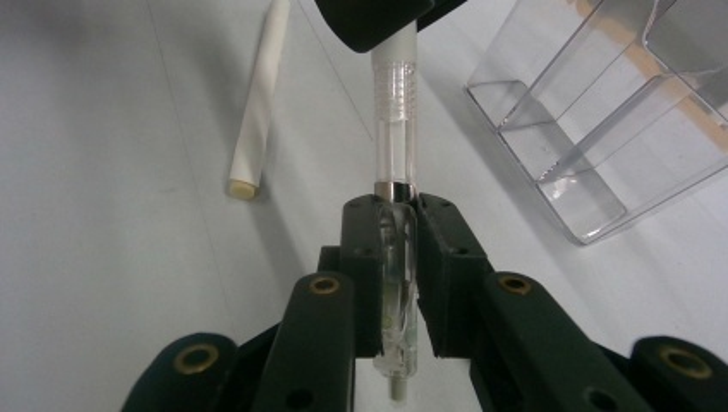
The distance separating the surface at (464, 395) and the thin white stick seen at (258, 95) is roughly one hundred sixty-one millimetres.
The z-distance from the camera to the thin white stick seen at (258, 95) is one hundred eighty-two millimetres.
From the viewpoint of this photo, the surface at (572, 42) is one hundred seventy-eight millimetres away.
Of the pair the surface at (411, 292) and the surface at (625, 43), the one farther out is the surface at (625, 43).
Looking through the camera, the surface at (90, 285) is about one hundred twenty-eight millimetres away.
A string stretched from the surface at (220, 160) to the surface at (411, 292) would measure one hundred fifteen millimetres.
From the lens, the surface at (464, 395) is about one hundred forty-three millimetres away.
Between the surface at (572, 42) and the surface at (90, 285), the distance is two hundred twenty-seven millimetres.
